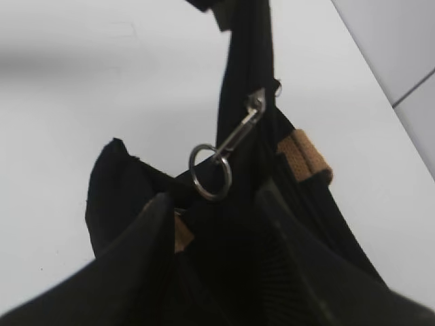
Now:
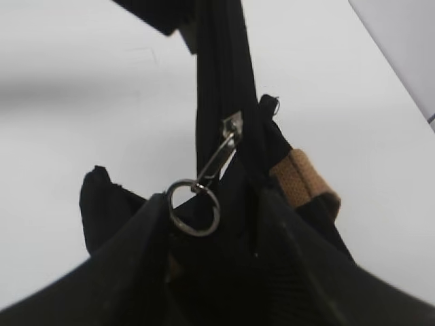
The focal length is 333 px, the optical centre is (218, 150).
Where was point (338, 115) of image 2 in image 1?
[314, 99]
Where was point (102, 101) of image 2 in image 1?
[81, 76]
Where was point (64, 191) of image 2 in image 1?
[45, 167]
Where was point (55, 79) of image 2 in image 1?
[30, 50]
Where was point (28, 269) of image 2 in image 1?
[10, 244]
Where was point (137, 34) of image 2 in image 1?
[116, 8]
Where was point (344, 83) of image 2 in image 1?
[320, 68]
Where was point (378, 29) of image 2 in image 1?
[352, 17]
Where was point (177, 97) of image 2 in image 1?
[158, 75]
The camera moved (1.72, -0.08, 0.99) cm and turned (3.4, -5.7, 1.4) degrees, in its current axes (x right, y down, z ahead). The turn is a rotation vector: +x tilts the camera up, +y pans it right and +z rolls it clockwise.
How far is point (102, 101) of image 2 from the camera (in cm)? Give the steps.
Match in image 1: (81, 76)
Lens distortion: small
Corrected for the turn = (81, 76) rotated by (-3.4, 5.7, -1.4) degrees = (118, 101)
Parallax in x = 118 - 102 = 16 px
Pixels from centre = 118 - 218 = -100 px
Depth = (focal length * move right - pixels from centre * move ahead) / parallax = (333 * 1.72 - (-100) * 0.99) / 16 = (572.76 - (-99)) / 16 = 671.76 / 16 = 42.0 cm
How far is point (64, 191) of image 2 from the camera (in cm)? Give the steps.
Match in image 1: (45, 167)
Lens distortion: small
Corrected for the turn = (45, 167) rotated by (-3.4, 5.7, -1.4) degrees = (85, 189)
Parallax in x = 85 - 64 = 21 px
Pixels from centre = 85 - 218 = -133 px
Depth = (focal length * move right - pixels from centre * move ahead) / parallax = (333 * 1.72 - (-133) * 0.99) / 21 = (572.76 - (-131.67)) / 21 = 704.43 / 21 = 33.5 cm
